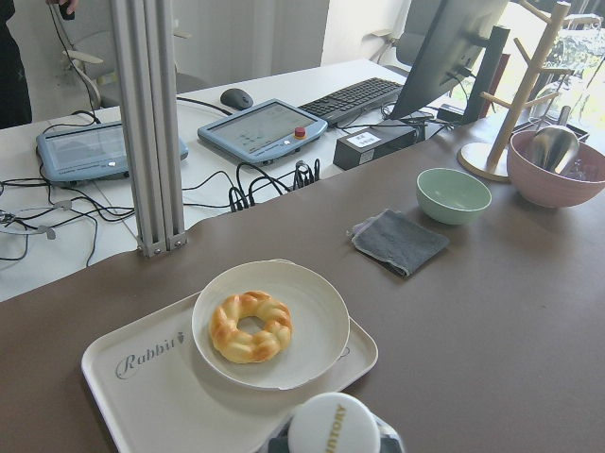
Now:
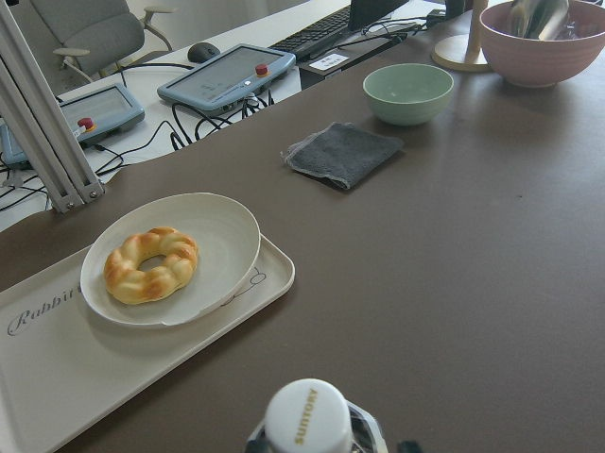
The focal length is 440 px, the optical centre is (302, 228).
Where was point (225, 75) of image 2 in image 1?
[262, 128]
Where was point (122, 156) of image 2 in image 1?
hidden
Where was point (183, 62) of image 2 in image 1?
[217, 104]
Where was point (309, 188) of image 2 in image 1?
[372, 269]
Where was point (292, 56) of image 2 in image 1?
[325, 123]
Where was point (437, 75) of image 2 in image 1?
[475, 185]
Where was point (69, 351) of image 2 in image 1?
[183, 401]
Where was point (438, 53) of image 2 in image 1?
[464, 157]
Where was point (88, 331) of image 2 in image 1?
[197, 383]
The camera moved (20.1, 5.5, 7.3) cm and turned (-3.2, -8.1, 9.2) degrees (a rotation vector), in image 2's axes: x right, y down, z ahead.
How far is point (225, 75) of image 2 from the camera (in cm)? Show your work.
Same point in image 1: (262, 128)
Lens distortion: small
Without the rotation = (262, 128) rotated by (3.2, 8.1, -9.2) degrees = (306, 105)
Parallax in x = 306 − 225 = 81 px
Pixels from centre = 306 − 302 = 4 px
Depth = (focal length × move right − pixels from centre × move ahead) / parallax = (440 × 20.1 − 4 × 7.3) / 81 = (8844 − 29.2) / 81 = 8814.8 / 81 = 108.8 cm
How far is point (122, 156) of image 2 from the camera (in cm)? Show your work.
Same point in image 1: hidden, so can't triangulate
Estimated depth ≈ 90.4 cm
